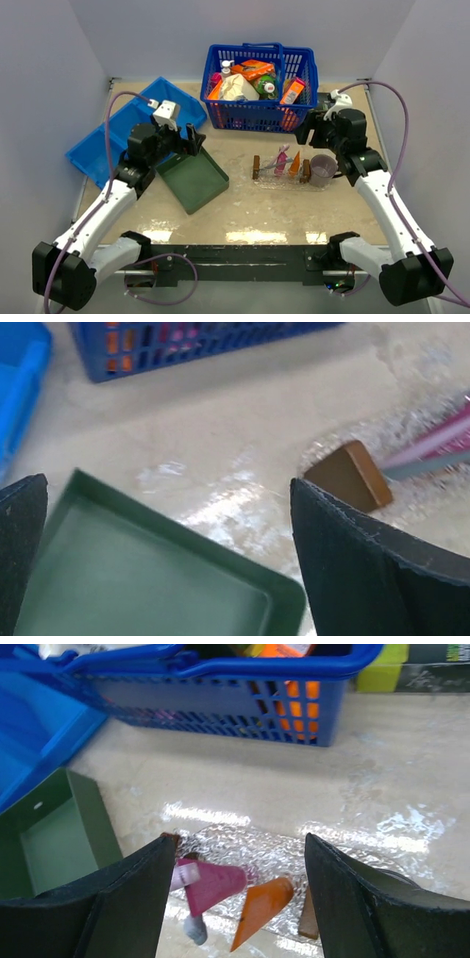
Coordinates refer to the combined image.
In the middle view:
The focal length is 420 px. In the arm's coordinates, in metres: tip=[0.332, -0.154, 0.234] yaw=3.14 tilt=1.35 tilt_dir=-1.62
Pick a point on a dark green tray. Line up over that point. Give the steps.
Dark green tray: pixel (151, 598)
Going straight down, the gripper lands at: (126, 577)
Error right in the picture ≈ 0.021 m
Error up in the picture ≈ -0.016 m
Picture right, in the arm's axes = (cos(yaw), sin(yaw)) = (cos(3.14), sin(3.14)) = (-1.000, 0.002)
Picture up, in the arm's axes = (-sin(yaw), cos(yaw)) = (-0.002, -1.000)
Move = error right × picture right + error up × picture up = 0.021 × (-1.000, 0.002) + (-0.016) × (-0.002, -1.000) = (-0.021, 0.016) m
Goal = tip + move = (0.332, -0.154) + (-0.021, 0.016) = (0.311, -0.138) m
Distance to move = √((-0.021)² + 0.016²) = 0.026 m
Lined up before the move (within 0.02 m)? 0.026 ≥ 0.02, so no
